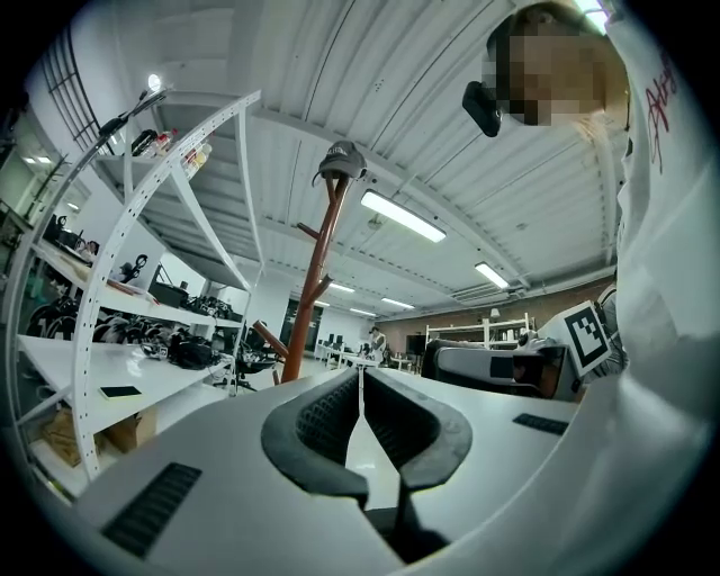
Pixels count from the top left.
what depth is the surface at (457, 146) at
1) 1.25 m
2) 5.35 m
3) 2.59 m
4) 0.61 m
1) 1.25 m
Where along the depth axis is the surface at (419, 151), counting from the camera?
1) 1.41 m
2) 0.43 m
3) 0.78 m
1) 1.41 m
Please give distance of the surface at (447, 149) from the surface at (218, 169).
1) 0.94 m
2) 1.95 m
2) 1.95 m
So how far away from us is the surface at (259, 194) in this picture?
1) 5.68 m
2) 3.56 m
3) 2.23 m
3) 2.23 m
